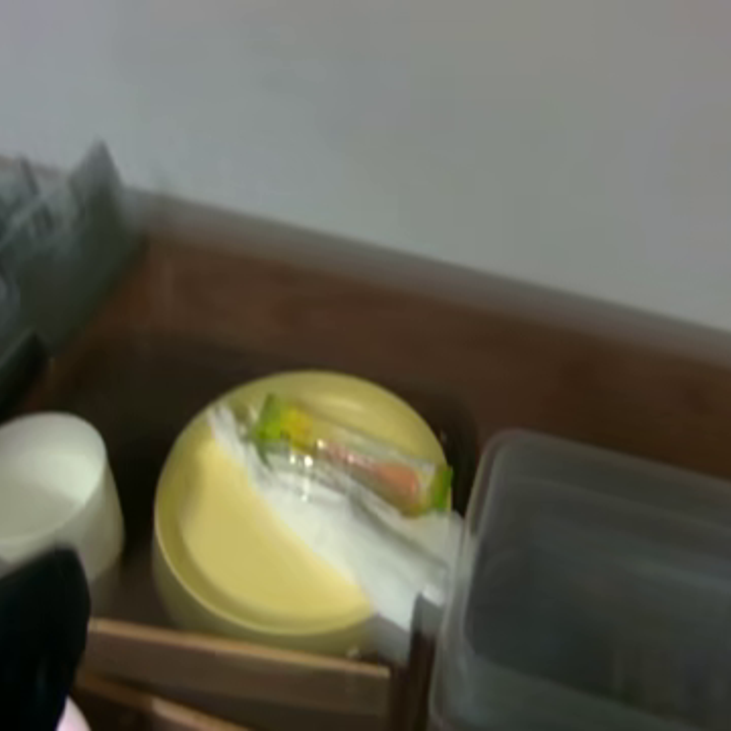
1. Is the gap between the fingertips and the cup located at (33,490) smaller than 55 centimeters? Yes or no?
yes
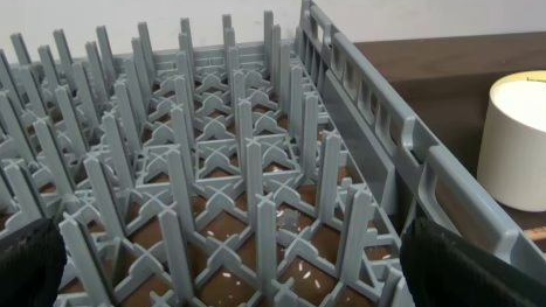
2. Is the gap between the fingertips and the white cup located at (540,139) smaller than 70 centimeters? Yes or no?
yes
